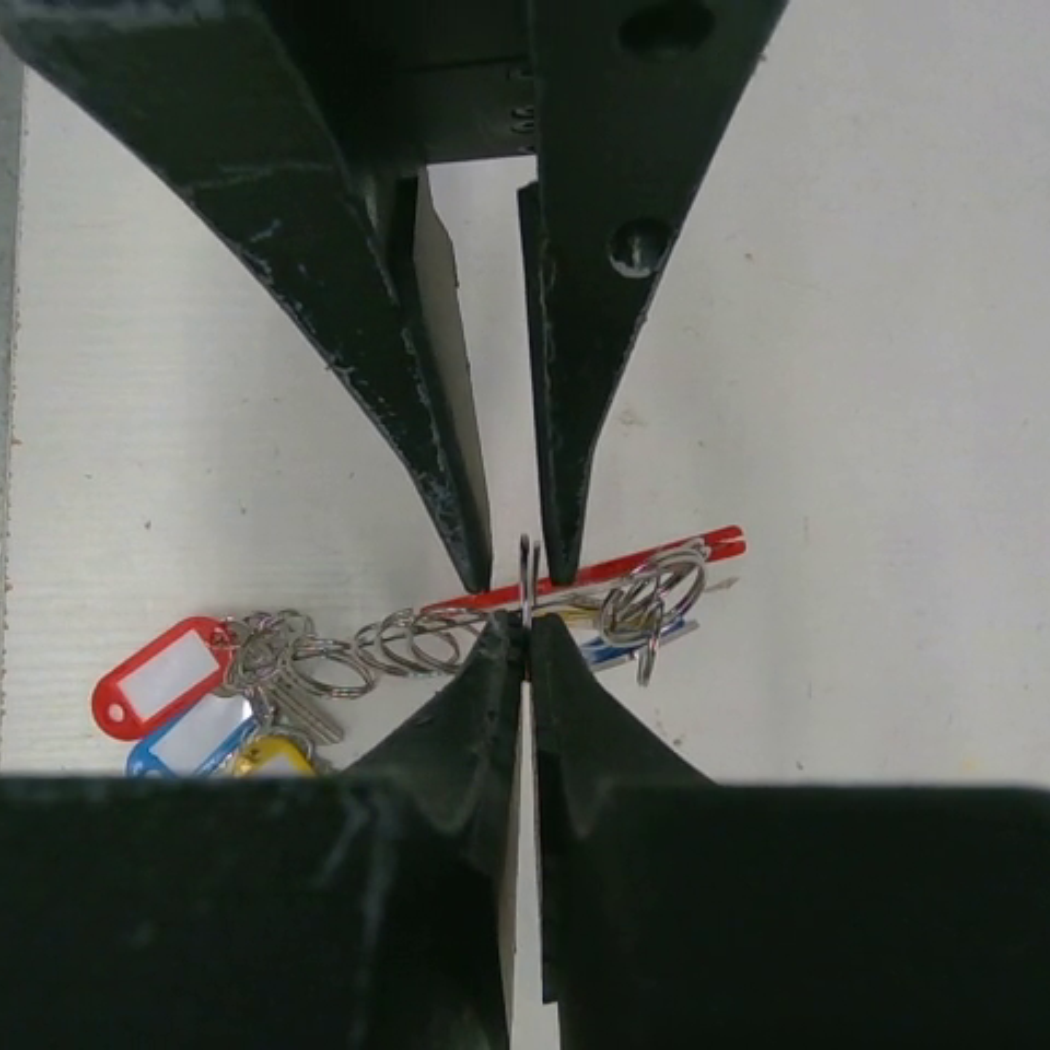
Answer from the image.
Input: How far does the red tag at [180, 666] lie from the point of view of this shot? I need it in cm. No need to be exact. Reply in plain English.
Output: Measured from the camera, the red tag at [180, 666] is 26 cm away.
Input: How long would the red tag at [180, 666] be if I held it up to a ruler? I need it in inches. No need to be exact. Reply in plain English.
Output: In real life, the red tag at [180, 666] is about 2 in long.
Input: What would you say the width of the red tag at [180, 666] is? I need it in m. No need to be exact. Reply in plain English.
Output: Side to side, the width of the red tag at [180, 666] is about 0.02 m.
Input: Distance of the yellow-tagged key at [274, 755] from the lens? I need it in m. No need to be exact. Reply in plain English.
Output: The yellow-tagged key at [274, 755] is at a depth of 0.26 m.
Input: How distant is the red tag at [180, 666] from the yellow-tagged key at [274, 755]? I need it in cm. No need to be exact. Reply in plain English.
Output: Measured in 3D, the distance from the yellow-tagged key at [274, 755] to the red tag at [180, 666] is 4 cm.
